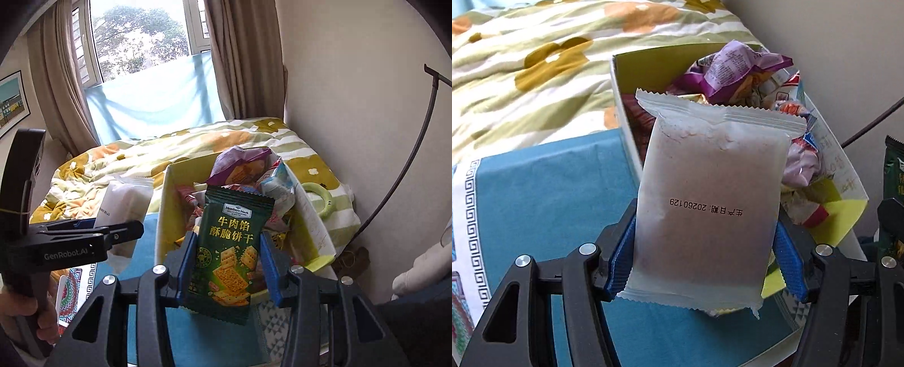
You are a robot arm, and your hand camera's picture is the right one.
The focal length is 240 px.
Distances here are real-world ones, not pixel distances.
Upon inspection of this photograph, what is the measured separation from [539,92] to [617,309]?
60.3 centimetres

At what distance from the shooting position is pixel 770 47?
3.004 feet

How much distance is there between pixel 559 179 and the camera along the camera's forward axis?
331 millimetres

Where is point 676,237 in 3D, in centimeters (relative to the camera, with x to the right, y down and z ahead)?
(-0.1, 2.3, 9.8)

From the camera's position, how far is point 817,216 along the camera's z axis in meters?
0.27

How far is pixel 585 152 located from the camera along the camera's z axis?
35.6cm

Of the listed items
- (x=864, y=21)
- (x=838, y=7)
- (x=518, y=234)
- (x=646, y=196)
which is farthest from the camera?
(x=838, y=7)

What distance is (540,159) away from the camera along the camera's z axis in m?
0.34

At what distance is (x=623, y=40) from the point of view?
704mm

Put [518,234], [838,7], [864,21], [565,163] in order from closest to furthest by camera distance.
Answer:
[518,234]
[565,163]
[864,21]
[838,7]

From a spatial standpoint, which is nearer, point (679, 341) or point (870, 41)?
point (679, 341)

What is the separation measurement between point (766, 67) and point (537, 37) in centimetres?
82.9

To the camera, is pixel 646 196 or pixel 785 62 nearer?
pixel 646 196

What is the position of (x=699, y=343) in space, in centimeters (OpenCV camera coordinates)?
(2.1, 22.5, 27.1)

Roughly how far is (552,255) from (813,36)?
1.04 m

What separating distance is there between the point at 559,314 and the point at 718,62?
1.270 ft

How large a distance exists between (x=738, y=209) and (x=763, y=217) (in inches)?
0.46

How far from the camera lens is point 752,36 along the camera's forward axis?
0.84 meters

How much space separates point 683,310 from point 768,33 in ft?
3.76

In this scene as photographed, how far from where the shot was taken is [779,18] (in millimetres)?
796

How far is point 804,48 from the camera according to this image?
74.3cm

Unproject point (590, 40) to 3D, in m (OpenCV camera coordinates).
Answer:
(-0.323, -0.480, 0.677)
